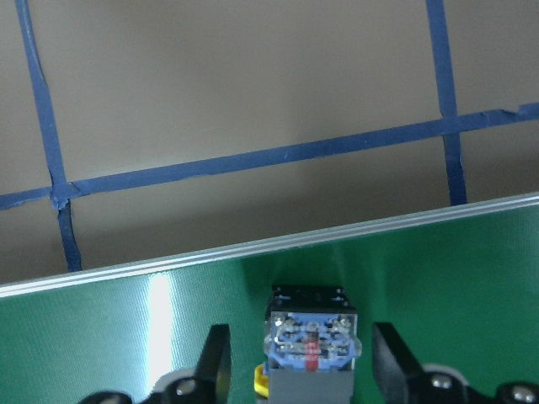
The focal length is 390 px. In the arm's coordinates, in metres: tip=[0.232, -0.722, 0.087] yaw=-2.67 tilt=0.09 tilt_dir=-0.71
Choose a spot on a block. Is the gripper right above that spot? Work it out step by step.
Block: pixel (312, 345)
Going straight down, the gripper lands at: (299, 341)
Gap right in the image ≈ 0.005 m
Gap up in the image ≈ -0.001 m
Image right, in the arm's axes = (cos(yaw), sin(yaw)) = (cos(-2.67), sin(-2.67)) = (-0.891, -0.454)
Image up, in the arm's axes = (-sin(yaw), cos(yaw)) = (0.454, -0.891)
Move = gap right × image right + gap up × image up = 0.005 × (-0.891, -0.454) + (-0.001) × (0.454, -0.891) = (-0.005, -0.001) m
Target = tip + move = (0.232, -0.722) + (-0.005, -0.001) = (0.227, -0.723) m
Distance to move = √((-0.005)² + (-0.001)²) = 0.005 m
Lined up (within 0.02 m)? 0.005 < 0.02, so yes
